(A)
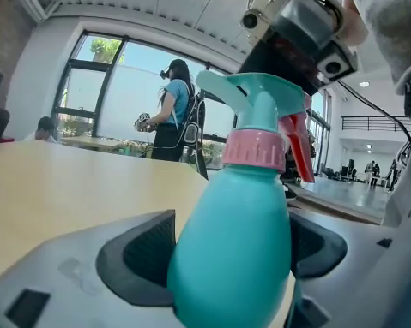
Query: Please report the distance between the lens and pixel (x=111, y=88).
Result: 1.79 m
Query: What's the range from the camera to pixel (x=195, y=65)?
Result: 2.16 m
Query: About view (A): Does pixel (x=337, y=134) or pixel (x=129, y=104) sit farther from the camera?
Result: pixel (x=337, y=134)
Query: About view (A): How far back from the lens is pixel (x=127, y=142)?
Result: 2.13 m
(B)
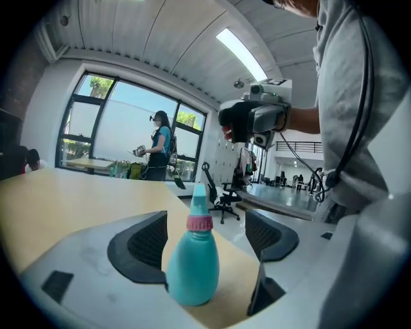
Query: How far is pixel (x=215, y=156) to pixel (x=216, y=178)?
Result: 0.57 m
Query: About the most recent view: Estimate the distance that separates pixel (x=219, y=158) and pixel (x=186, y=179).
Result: 1.17 m
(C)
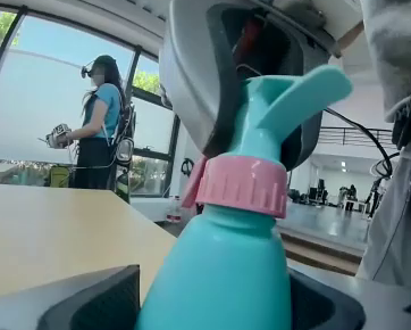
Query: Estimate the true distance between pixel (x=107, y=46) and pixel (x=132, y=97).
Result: 0.81 m
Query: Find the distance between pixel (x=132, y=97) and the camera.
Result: 2.27 m
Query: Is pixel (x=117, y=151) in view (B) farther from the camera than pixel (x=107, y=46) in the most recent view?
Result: no
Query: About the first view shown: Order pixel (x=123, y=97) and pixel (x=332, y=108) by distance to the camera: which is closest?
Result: pixel (x=123, y=97)
